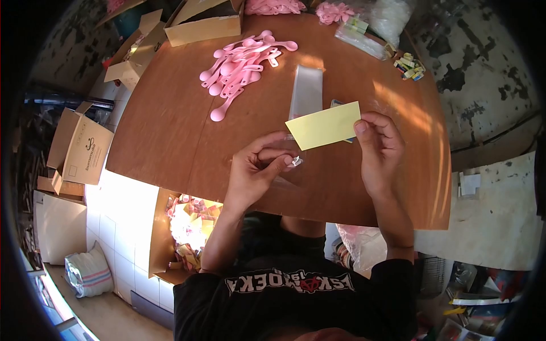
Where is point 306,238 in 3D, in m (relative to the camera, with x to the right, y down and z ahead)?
(0.084, 0.208, 0.546)

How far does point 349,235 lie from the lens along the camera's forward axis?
60.7cm

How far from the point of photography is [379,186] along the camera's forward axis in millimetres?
225

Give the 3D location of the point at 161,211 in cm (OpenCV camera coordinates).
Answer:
(-64.5, 19.5, 78.5)

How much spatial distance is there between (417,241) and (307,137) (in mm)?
997

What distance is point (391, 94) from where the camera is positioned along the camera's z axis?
1.544 feet

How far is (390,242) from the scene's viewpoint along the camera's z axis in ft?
1.069

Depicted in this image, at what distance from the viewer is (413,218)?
0.407 m

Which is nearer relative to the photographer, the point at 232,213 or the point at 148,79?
the point at 232,213

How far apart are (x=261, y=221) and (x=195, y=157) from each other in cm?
31.4

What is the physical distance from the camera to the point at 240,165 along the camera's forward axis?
0.812 feet

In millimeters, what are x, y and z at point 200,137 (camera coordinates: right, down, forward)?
(-186, -87, 375)

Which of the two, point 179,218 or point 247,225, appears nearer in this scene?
point 247,225

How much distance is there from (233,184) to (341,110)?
180 millimetres

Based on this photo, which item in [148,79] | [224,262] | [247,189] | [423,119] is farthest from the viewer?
[423,119]

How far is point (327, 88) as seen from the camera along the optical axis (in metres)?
0.430

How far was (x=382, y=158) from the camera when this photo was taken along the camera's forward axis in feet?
0.662

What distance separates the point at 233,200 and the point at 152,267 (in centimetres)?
92.2

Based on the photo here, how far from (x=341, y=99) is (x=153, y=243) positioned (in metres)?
1.059

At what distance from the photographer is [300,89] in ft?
1.349

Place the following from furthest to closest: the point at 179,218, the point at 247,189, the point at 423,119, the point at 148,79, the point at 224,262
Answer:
the point at 179,218 → the point at 423,119 → the point at 148,79 → the point at 224,262 → the point at 247,189

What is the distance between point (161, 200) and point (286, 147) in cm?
82.5
